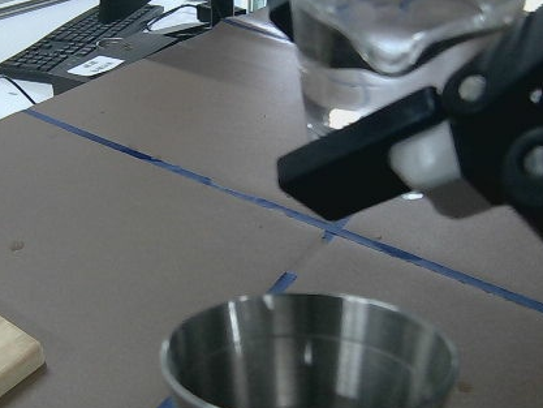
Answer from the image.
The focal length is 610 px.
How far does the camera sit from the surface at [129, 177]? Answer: Roughly 22.7 inches
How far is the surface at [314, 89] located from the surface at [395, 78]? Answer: Roughly 0.8 inches
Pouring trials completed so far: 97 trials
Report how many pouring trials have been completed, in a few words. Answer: 97 trials
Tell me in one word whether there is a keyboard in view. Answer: Yes
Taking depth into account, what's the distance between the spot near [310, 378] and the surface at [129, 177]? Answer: Roughly 17.9 inches
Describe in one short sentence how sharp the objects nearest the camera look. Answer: The nearest objects look somewhat soft and blurry.
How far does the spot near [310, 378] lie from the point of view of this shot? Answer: Roughly 5.9 inches
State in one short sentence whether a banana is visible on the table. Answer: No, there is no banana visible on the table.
